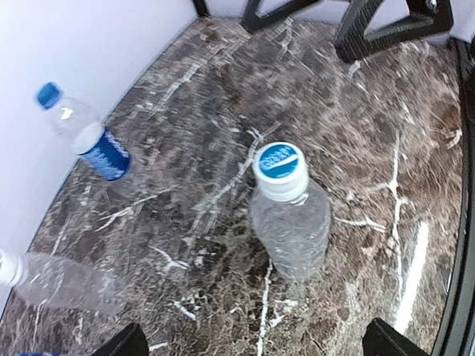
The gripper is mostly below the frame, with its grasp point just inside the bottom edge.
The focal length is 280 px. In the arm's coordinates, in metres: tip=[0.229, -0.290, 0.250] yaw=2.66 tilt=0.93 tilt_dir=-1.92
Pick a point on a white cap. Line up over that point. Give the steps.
White cap: pixel (281, 170)
Spot straight below the gripper: (289, 333)
Error right in the picture ≈ 0.012 m, ignoring height (the point only appears left of the landing spot because of the viewpoint)
Error up in the picture ≈ 0.090 m
Picture right, in the arm's axes = (cos(yaw), sin(yaw)) = (cos(2.66), sin(2.66)) = (-0.886, 0.463)
Picture up, in the arm's axes = (-sin(yaw), cos(yaw)) = (-0.463, -0.886)
Move = error right * picture right + error up * picture up = 0.012 * (-0.886, 0.463) + 0.090 * (-0.463, -0.886) = (-0.052, -0.074) m
Target = tip + move = (0.229, -0.290) + (-0.052, -0.074) = (0.177, -0.364) m
Distance to move = sqrt((-0.052)^2 + (-0.074)^2) = 0.090 m
Lined up before the move (within 0.02 m)? 0.090 >= 0.02, so no
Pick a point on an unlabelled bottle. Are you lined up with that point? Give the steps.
Unlabelled bottle: pixel (49, 281)
Spot straight below the gripper: (289, 333)
Error right in the picture ≈ -0.227 m
Error up in the picture ≈ 0.033 m
Picture right, in the arm's axes = (cos(yaw), sin(yaw)) = (cos(2.66), sin(2.66)) = (-0.886, 0.463)
Picture up, in the arm's axes = (-sin(yaw), cos(yaw)) = (-0.463, -0.886)
Move = error right * picture right + error up * picture up = -0.227 * (-0.886, 0.463) + 0.033 * (-0.463, -0.886) = (0.186, -0.134) m
Target = tip + move = (0.229, -0.290) + (0.186, -0.134) = (0.415, -0.424) m
Distance to move = sqrt(0.186^2 + (-0.134)^2) = 0.229 m
Lined up (within 0.02 m)? 0.229 >= 0.02, so no
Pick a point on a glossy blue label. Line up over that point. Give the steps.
Glossy blue label: pixel (107, 158)
Spot straight below the gripper: (289, 333)
Error right in the picture ≈ -0.223 m
Error up in the picture ≈ 0.211 m
Picture right, in the arm's axes = (cos(yaw), sin(yaw)) = (cos(2.66), sin(2.66)) = (-0.886, 0.463)
Picture up, in the arm's axes = (-sin(yaw), cos(yaw)) = (-0.463, -0.886)
Move = error right * picture right + error up * picture up = -0.223 * (-0.886, 0.463) + 0.211 * (-0.463, -0.886) = (0.100, -0.290) m
Target = tip + move = (0.229, -0.290) + (0.100, -0.290) = (0.329, -0.580) m
Distance to move = sqrt(0.100^2 + (-0.290)^2) = 0.307 m
Lined up before the move (within 0.02 m)? 0.307 >= 0.02, so no
